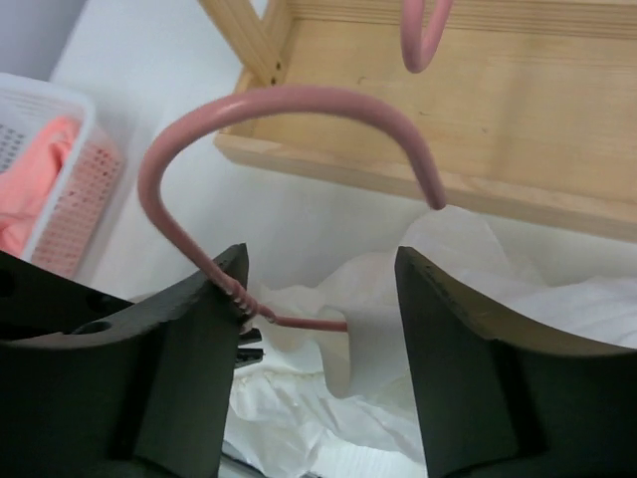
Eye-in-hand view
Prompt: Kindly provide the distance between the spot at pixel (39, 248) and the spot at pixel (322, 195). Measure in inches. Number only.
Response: 12.8

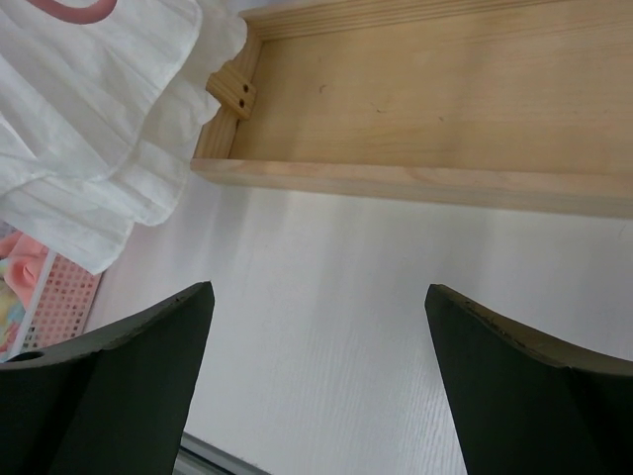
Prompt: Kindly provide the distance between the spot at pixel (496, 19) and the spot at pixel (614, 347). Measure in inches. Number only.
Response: 13.1

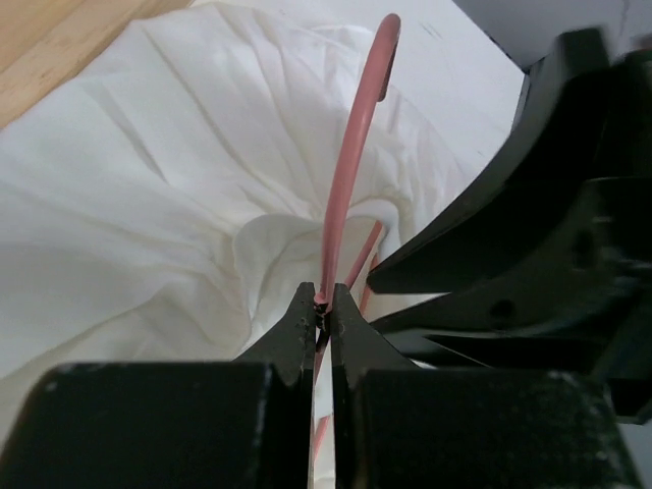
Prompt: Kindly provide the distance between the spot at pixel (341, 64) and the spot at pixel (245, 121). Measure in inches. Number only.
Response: 4.3

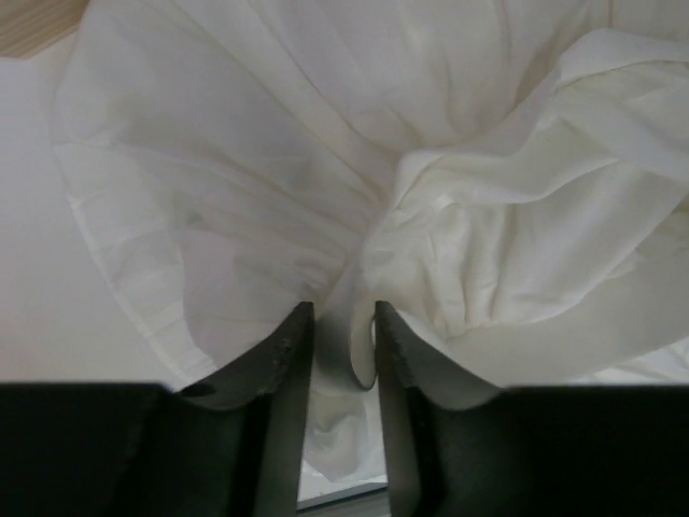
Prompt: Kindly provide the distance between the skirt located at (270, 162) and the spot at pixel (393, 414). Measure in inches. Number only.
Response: 5.3

